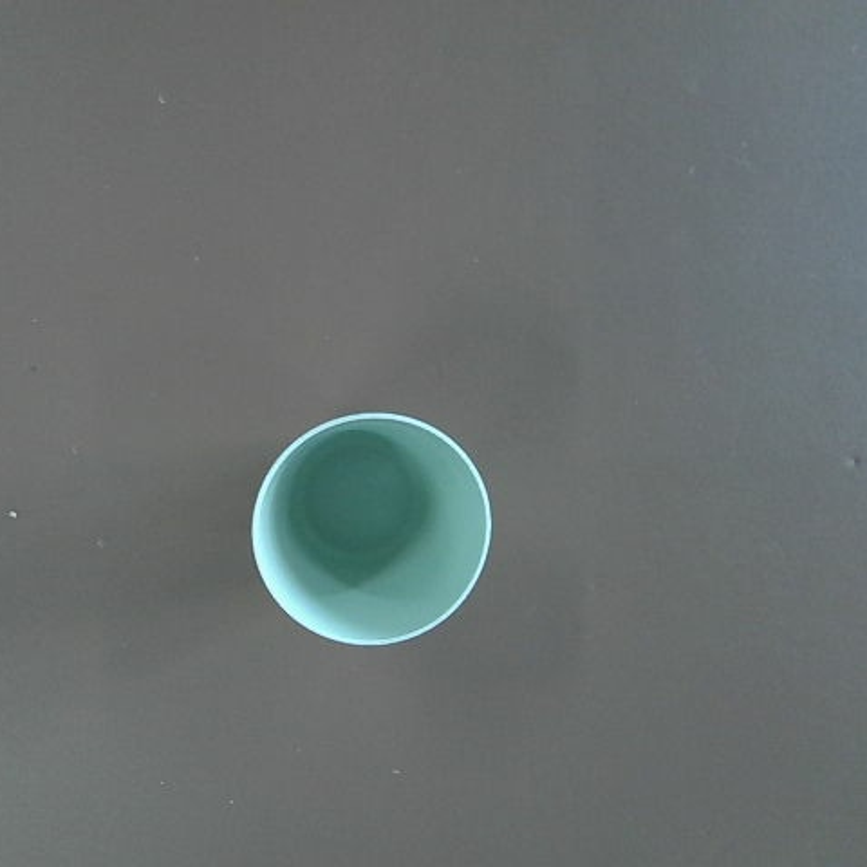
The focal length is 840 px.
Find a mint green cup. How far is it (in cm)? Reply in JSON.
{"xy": [372, 510], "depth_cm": 34.9}
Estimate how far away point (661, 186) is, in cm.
35.0
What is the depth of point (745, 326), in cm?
35.4
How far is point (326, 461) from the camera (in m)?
0.348
